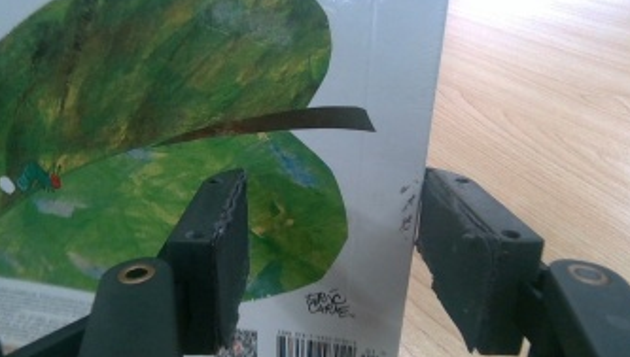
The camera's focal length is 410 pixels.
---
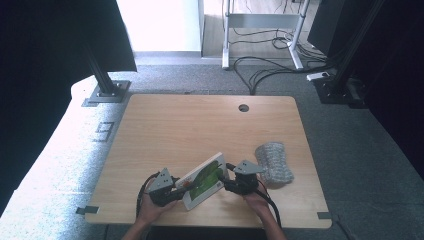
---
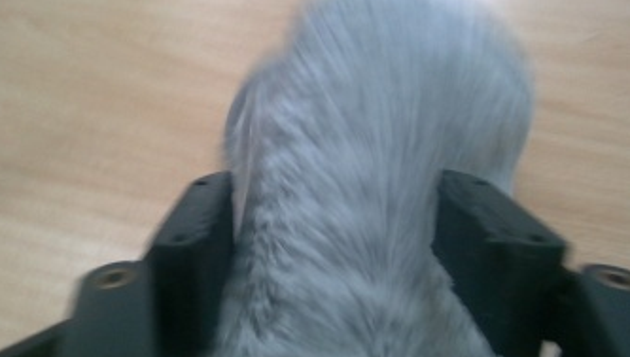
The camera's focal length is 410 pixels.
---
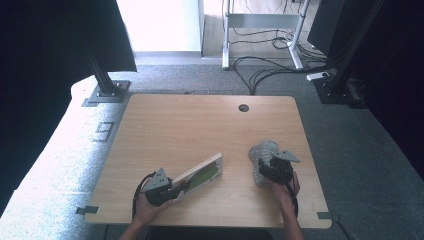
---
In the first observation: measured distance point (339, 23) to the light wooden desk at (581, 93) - 9.5 in
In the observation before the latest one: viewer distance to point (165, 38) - 9.1 in
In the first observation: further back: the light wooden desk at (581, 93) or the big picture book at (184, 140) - the light wooden desk
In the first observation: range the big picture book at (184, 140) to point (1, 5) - 2.1 in
